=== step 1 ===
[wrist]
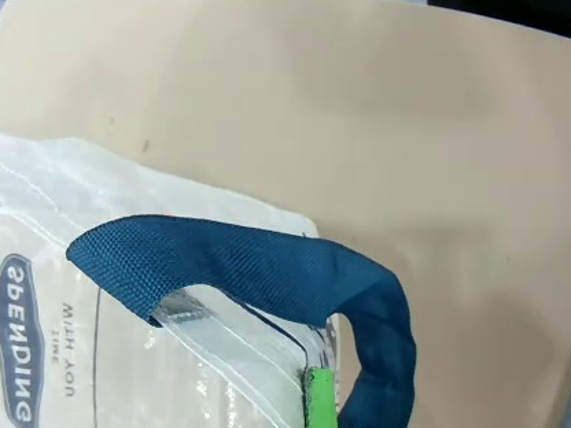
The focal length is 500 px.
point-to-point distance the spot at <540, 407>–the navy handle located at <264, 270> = 10.4 inches
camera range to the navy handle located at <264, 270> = 5.5 inches
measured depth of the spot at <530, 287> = 12.4 inches
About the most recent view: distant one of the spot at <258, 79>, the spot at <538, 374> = the spot at <258, 79>
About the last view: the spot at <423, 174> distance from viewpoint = 14.3 inches
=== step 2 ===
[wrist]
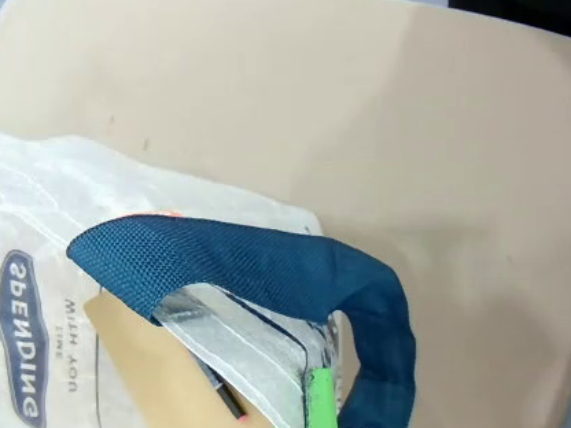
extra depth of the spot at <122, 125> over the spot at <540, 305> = 6.1 inches
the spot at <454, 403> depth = 12.3 inches
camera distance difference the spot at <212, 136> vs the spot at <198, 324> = 11.5 inches
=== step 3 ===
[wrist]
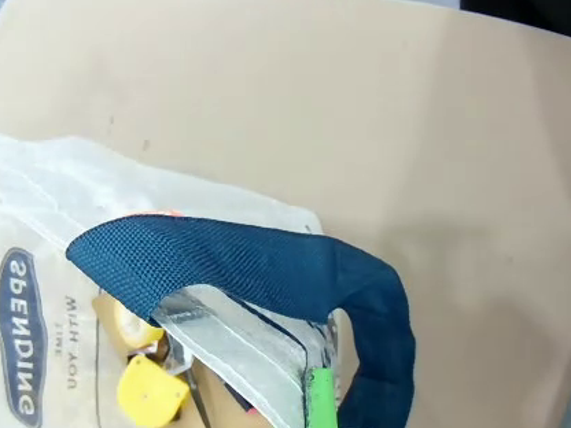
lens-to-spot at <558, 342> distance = 11.8 inches
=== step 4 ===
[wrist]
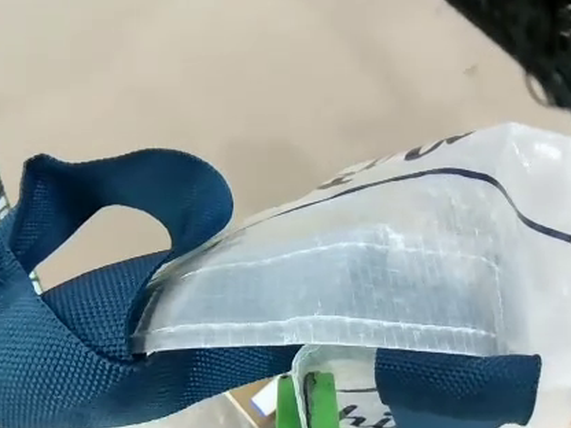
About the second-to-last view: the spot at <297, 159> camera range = 15.7 inches
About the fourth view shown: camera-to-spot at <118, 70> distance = 17.4 inches
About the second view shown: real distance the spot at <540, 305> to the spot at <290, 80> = 10.5 inches
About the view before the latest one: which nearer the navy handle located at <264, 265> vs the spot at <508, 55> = the navy handle located at <264, 265>
